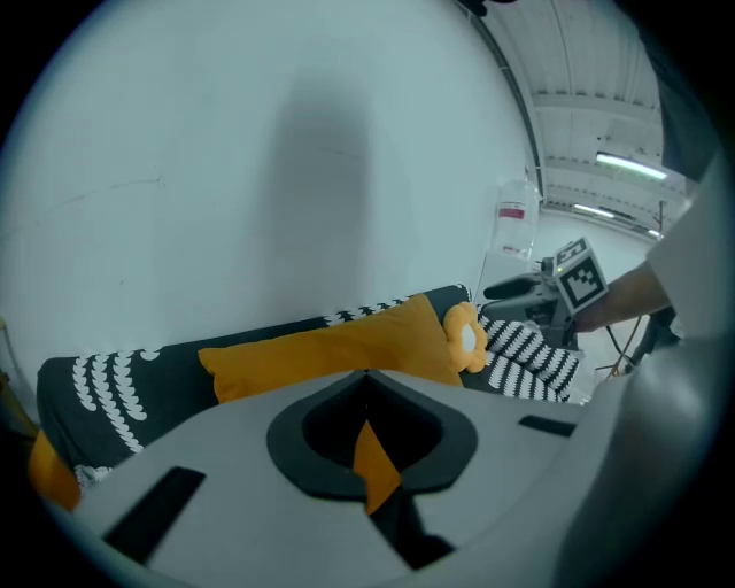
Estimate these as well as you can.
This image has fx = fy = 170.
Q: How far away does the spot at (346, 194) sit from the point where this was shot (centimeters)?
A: The depth is 36.0 cm.
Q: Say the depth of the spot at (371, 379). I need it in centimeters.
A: Somewhere near 9.7 cm.
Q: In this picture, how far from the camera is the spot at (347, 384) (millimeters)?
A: It's about 88 mm away.
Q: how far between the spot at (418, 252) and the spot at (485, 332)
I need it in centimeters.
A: 53.5 cm
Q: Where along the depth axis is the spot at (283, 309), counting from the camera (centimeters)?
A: The camera is 35.2 cm from the spot at (283, 309).
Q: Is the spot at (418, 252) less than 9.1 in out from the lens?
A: no
